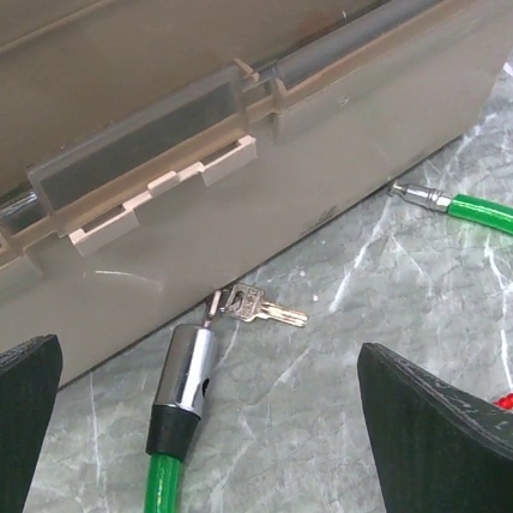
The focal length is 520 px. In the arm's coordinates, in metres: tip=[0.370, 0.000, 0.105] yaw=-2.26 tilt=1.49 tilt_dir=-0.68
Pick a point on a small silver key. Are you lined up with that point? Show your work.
Small silver key: pixel (243, 306)
Going straight down, the gripper lands at: (245, 450)
Error right in the image ≈ 0.000 m
Error up in the image ≈ 0.070 m
Image right, in the arm's axes = (cos(yaw), sin(yaw)) = (cos(-2.26), sin(-2.26)) = (-0.636, -0.772)
Image up, in the arm's axes = (-sin(yaw), cos(yaw)) = (0.772, -0.636)
Move = error right * image right + error up * image up = 0.000 * (-0.636, -0.772) + 0.070 * (0.772, -0.636) = (0.054, -0.045) m
New position = tip + move = (0.370, 0.000) + (0.054, -0.045) = (0.424, -0.045) m
Distance to move = sqrt(0.054^2 + (-0.045)^2) = 0.070 m
Lined up (within 0.02 m)? 0.070 >= 0.02, so no
